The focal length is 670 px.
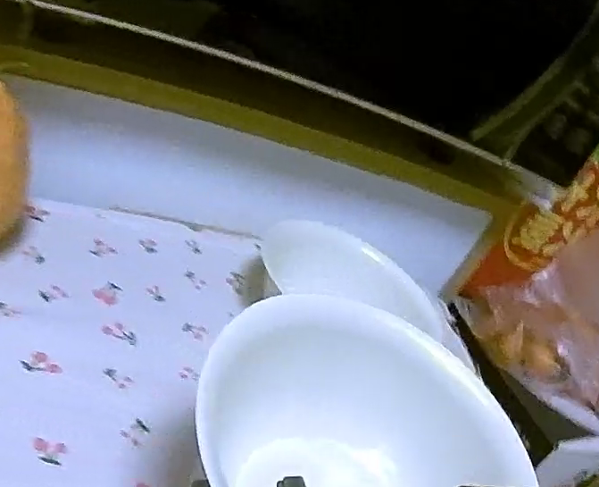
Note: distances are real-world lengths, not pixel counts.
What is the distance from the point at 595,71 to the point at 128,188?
0.319m

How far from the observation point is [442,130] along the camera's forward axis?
397 millimetres

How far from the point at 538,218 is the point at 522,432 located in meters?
0.235

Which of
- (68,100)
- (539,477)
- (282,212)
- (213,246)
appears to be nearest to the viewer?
(68,100)

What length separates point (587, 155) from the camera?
454mm

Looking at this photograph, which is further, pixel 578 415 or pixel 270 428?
pixel 578 415

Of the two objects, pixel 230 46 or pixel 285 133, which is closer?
pixel 230 46

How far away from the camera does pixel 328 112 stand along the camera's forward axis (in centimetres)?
44.4

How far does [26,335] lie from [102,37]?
7.65 inches

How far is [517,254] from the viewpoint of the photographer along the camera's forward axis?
0.725 metres

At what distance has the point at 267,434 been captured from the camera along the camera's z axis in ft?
0.664

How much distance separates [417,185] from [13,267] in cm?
29.3

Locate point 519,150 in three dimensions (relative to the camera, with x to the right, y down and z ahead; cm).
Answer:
(14.8, -6.5, 42.8)

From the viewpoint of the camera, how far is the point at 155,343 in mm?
317

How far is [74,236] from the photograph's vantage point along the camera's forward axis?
1.159ft

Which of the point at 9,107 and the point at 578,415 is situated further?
the point at 578,415

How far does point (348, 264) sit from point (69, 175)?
0.181m

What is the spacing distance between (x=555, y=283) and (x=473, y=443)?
1.718 feet

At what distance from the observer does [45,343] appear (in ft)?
0.921

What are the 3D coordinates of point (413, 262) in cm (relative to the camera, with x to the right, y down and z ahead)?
(9.3, 1.4, 53.7)

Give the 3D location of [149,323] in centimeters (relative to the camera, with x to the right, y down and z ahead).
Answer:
(-7.6, 4.0, 32.7)

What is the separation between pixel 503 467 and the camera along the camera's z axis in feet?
0.668

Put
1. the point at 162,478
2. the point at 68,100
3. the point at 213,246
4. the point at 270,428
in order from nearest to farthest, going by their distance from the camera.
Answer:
the point at 270,428 → the point at 162,478 → the point at 68,100 → the point at 213,246
